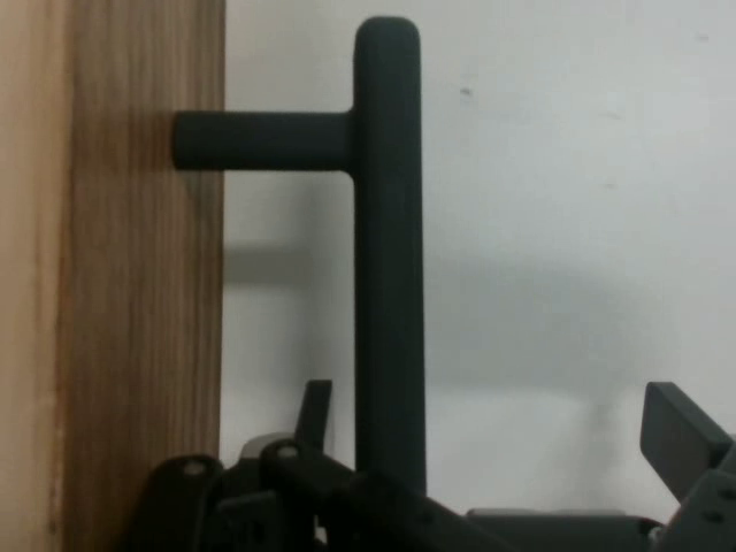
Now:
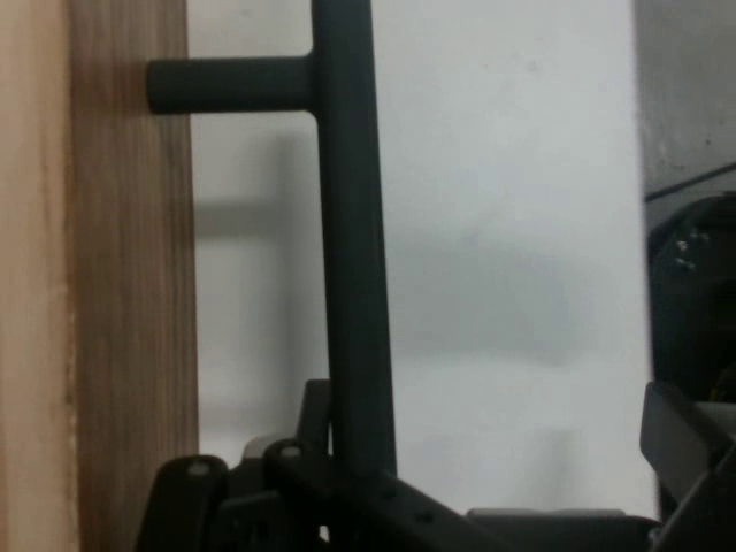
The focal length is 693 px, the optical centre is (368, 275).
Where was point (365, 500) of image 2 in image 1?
on the gripper
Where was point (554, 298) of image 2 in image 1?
out of view
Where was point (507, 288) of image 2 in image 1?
out of view
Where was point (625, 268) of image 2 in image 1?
out of view
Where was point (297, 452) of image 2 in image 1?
on the gripper
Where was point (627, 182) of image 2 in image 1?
out of view
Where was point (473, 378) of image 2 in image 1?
out of view
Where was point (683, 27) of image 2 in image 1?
out of view
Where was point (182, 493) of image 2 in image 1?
on the gripper
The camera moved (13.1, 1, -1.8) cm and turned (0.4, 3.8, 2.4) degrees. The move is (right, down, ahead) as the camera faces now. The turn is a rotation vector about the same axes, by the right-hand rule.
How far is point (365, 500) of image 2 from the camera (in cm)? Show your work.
Same point in image 1: it moves with the camera, so can't triangulate
Estimated depth ~ 10.9 cm
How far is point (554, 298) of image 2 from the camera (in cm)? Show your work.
Same point in image 1: out of view, so can't triangulate
Estimated depth ~ 24.6 cm
